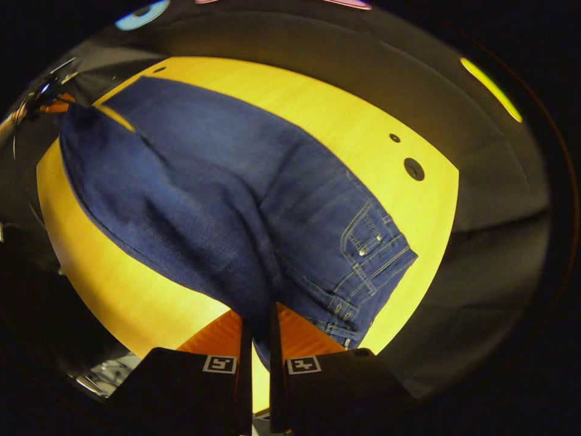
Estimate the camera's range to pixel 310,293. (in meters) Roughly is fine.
0.21 m
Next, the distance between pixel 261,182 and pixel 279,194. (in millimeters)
30 mm
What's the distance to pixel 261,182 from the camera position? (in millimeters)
249 mm
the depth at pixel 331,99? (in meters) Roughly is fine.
0.33 m
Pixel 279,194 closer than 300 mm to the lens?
yep
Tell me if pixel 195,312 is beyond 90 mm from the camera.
yep
